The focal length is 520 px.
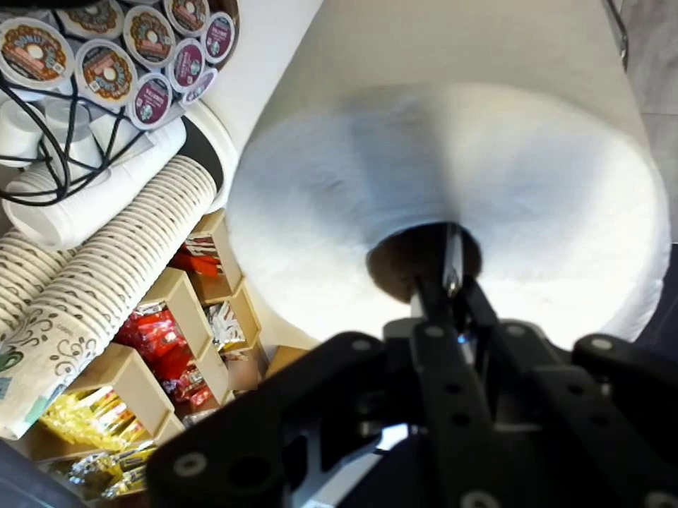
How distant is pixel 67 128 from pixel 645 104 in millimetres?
1469

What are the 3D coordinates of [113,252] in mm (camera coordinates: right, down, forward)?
(-272, -2, 631)

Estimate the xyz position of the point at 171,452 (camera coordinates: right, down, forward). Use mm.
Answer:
(-28, 33, 87)

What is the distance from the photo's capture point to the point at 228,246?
35.23 inches

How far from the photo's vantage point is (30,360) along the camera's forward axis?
21.80 inches

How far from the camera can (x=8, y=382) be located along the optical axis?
54.2 cm

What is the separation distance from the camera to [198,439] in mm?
90

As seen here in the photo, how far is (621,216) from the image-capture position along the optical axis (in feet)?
0.472

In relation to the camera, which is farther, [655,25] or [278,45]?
[655,25]

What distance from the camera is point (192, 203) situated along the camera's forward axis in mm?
729

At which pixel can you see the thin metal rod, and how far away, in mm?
(453,250), 157 mm

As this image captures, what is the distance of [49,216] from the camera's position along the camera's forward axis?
0.560 metres

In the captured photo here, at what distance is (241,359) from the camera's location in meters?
1.095

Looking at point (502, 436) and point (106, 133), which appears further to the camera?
point (106, 133)

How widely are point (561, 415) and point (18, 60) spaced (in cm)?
42.3

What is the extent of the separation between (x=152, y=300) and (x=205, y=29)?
391mm

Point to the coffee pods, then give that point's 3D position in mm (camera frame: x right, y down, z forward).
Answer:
(109, 70), at (-183, -146, 417)

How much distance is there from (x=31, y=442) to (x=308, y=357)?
820mm

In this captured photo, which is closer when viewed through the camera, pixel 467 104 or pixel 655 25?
pixel 467 104
